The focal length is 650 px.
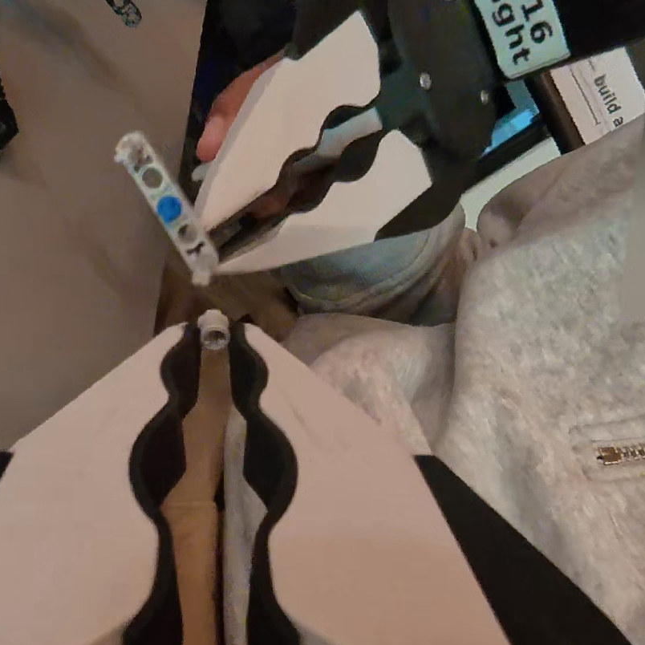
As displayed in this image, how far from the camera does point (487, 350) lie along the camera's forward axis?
274 mm

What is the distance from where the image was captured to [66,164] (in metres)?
0.25

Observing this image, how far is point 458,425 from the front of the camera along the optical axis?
24.3cm

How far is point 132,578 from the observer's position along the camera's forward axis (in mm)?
70

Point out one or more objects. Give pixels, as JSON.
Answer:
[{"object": "small grey bush", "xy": [214, 336]}]

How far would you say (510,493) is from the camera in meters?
0.23

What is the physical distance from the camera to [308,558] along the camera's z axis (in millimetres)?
76
